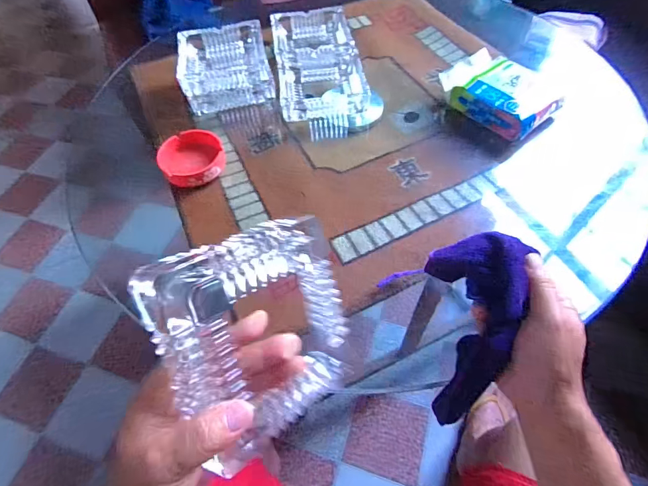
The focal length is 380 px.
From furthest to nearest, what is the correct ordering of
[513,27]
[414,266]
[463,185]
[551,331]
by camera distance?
[513,27] > [463,185] > [414,266] > [551,331]

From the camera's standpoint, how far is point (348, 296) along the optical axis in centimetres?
46.9

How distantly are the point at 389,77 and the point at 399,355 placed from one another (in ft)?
2.147

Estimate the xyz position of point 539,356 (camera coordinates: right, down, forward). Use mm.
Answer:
(177, 93, 309)

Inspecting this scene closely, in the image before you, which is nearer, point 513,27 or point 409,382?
point 409,382

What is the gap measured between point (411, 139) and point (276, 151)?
0.745ft

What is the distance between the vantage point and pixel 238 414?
0.765 feet

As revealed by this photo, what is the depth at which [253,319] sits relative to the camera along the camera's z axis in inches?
10.31

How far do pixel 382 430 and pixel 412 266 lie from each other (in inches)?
24.70

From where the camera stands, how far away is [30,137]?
72.88 inches

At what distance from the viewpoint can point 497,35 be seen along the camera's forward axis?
1217 millimetres

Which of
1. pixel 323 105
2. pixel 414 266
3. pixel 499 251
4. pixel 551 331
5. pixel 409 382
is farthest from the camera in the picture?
pixel 409 382

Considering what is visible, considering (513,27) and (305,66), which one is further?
(513,27)

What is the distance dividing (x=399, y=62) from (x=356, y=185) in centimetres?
33.6

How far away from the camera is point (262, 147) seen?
0.638 metres

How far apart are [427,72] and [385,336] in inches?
26.36

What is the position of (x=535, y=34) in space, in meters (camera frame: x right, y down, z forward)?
(0.653, -0.644, 1.160)

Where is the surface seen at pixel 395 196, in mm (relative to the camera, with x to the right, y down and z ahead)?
(108, -69, 565)

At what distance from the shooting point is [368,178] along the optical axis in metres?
0.588

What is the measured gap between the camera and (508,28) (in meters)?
1.190

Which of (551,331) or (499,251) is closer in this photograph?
(551,331)

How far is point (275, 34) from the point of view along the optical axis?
29.56 inches

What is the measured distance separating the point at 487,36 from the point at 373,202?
1021 mm
